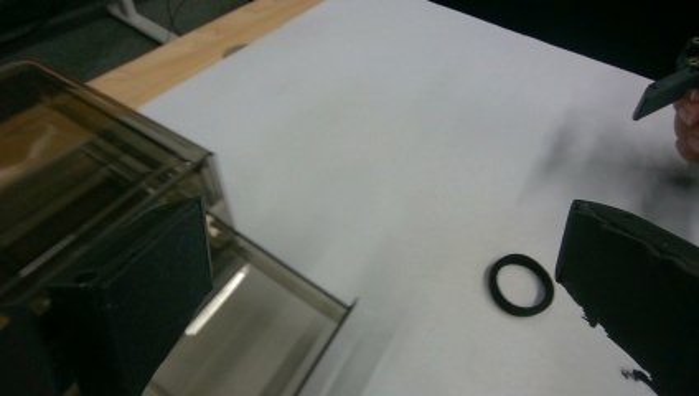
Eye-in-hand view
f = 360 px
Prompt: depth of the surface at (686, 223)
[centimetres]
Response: Approx. 29.9 cm.

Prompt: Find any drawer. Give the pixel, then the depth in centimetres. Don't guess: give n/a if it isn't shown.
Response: (249, 330), 21.6 cm

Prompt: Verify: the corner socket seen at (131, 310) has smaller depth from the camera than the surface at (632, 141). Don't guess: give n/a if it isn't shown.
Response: n/a

